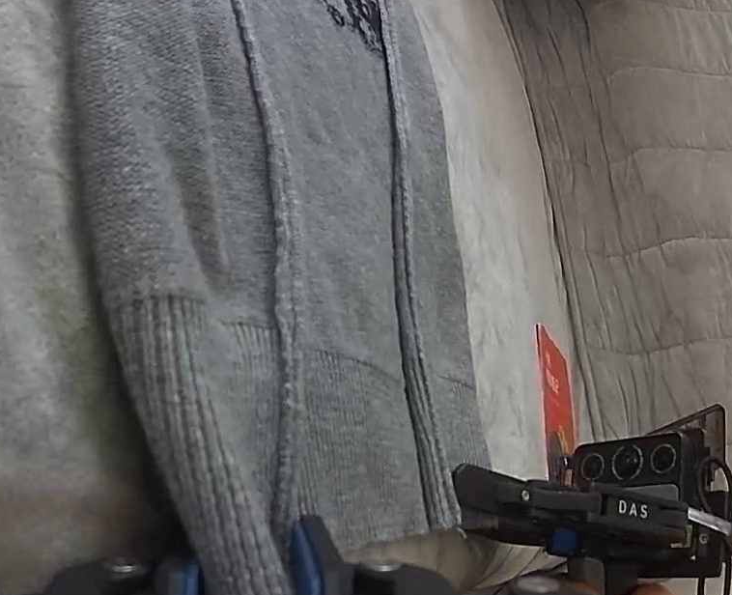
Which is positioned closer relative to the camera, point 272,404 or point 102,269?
point 102,269

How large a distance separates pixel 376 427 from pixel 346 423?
2.7 centimetres

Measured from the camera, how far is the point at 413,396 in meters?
0.296

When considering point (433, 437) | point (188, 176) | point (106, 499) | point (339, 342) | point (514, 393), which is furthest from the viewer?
point (514, 393)

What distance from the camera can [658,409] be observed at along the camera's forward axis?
88.2cm

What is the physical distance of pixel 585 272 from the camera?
94.5 centimetres

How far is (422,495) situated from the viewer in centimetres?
27.9

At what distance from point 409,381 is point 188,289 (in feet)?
0.578

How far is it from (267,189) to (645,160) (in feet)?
2.986

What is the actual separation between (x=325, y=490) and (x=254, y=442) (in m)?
0.048

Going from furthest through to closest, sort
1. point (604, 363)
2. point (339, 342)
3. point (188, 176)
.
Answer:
point (604, 363) → point (339, 342) → point (188, 176)

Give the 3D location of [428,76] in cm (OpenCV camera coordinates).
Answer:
(3.9, -12.7, 40.5)

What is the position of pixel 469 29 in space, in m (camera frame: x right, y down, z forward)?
(0.121, -0.294, 0.754)

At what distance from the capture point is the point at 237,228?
0.543ft

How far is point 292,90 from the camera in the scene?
23.8 centimetres

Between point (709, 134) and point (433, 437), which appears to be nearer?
point (433, 437)

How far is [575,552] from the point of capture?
344mm

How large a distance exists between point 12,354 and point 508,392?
43.9 centimetres

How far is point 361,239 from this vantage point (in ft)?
0.842

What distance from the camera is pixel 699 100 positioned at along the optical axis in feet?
3.231

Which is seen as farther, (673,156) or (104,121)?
(673,156)

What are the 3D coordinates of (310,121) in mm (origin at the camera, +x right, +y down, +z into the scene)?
(-18, -62, 247)

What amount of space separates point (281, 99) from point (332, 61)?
0.220ft
